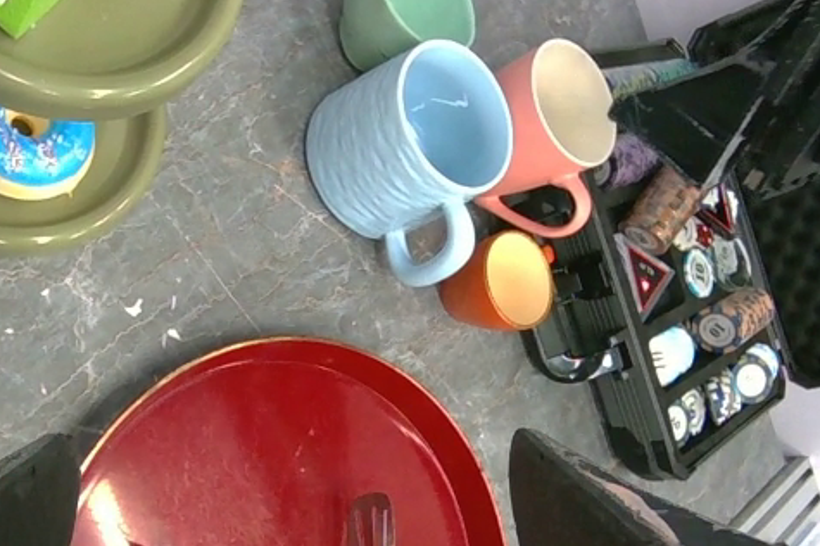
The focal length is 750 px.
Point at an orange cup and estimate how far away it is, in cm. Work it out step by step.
Pixel: (499, 289)
Endpoints: (473, 323), (541, 249)
Size in the image = sqrt((541 - 473)^2 + (323 - 249)^2) = 100 px
Real size: about 6.8 cm
Distance = focal length * real size / size in the image = 750 * 6.8 / 100 = 51.0 cm
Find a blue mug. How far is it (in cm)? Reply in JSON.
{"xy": [408, 149], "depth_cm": 40.4}
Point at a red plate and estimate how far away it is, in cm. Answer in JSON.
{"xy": [285, 425], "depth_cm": 42.8}
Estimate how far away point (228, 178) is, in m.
0.435
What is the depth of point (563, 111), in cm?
49.4
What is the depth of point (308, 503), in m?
0.429
